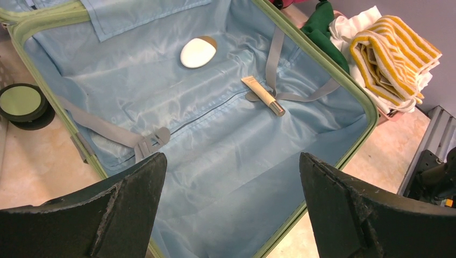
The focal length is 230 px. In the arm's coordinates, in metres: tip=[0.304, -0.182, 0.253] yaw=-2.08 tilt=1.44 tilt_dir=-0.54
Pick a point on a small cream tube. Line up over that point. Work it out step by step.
Small cream tube: at (250, 81)
Where the gripper would land: (197, 225)
Offset right in the picture ≈ 0.086 m
Offset up in the picture ≈ 0.286 m
Picture right, in the arm's axes = (cos(yaw), sin(yaw)) = (cos(-2.08), sin(-2.08)) = (-0.487, -0.873)
Picture up, in the arm's axes = (-sin(yaw), cos(yaw)) = (0.873, -0.487)
Move = offset right × picture right + offset up × picture up = 0.086 × (-0.487, -0.873) + 0.286 × (0.873, -0.487) = (0.208, -0.214) m
Goal = tip + move = (0.304, -0.182) + (0.208, -0.214) = (0.512, -0.396) m
Length of the move = √(0.208² + (-0.214)²) = 0.298 m
Lined up to begin with (within 0.02 m)? 0.298 ≥ 0.02, so no
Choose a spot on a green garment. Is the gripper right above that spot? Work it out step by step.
Green garment: at (315, 29)
Where the gripper would land: (197, 225)
Offset right in the picture ≈ 0.202 m
Offset up in the picture ≈ 0.369 m
Picture right, in the arm's axes = (cos(yaw), sin(yaw)) = (cos(-2.08), sin(-2.08)) = (-0.487, -0.873)
Picture up, in the arm's axes = (-sin(yaw), cos(yaw)) = (0.873, -0.487)
Move = offset right × picture right + offset up × picture up = 0.202 × (-0.487, -0.873) + 0.369 × (0.873, -0.487) = (0.224, -0.356) m
Goal = tip + move = (0.304, -0.182) + (0.224, -0.356) = (0.528, -0.538) m
Length of the move = √(0.224² + (-0.356)²) = 0.421 m
Lined up (within 0.02 m)? 0.421 ≥ 0.02, so no
